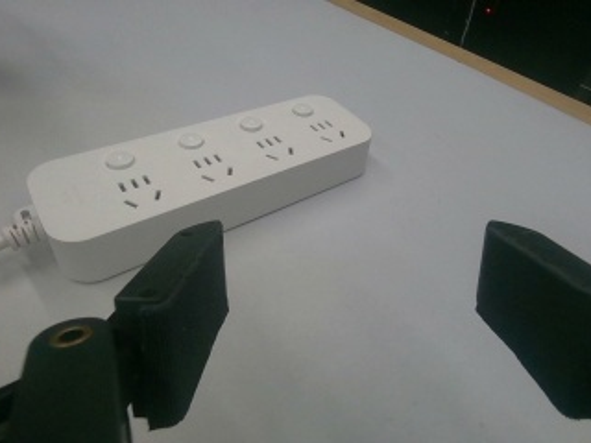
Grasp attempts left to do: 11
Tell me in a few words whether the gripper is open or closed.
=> It is open.
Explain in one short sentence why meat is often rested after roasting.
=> Resting lets the juices settle so the meat stays moist when it is cut.
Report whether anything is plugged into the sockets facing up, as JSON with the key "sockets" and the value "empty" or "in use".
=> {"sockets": "empty"}
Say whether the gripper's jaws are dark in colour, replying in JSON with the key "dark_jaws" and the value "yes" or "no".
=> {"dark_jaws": "yes"}
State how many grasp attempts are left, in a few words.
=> 11 grasp attempts
In terms of distance from the camera, does pixel (x=434, y=95) exceed the power strip at pixel (x=204, y=174)? True or false?
=> true
